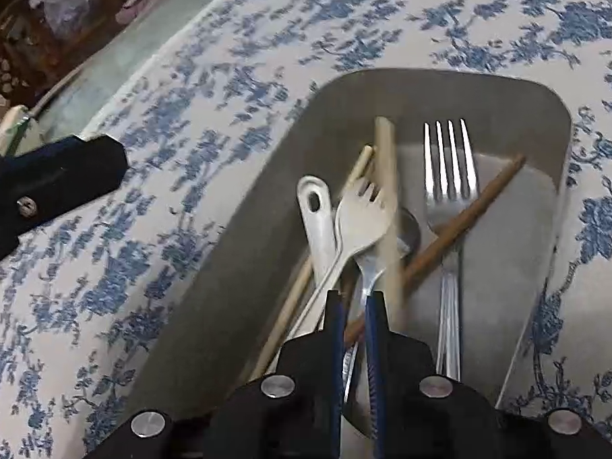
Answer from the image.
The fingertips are 5.0 cm off the table.
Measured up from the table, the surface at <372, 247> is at 1.8 cm.
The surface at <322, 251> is 1.8 cm above the table.
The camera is 16.9 cm above the table.
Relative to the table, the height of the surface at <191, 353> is 3.7 cm.
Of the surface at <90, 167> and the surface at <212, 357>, the surface at <90, 167> is higher.
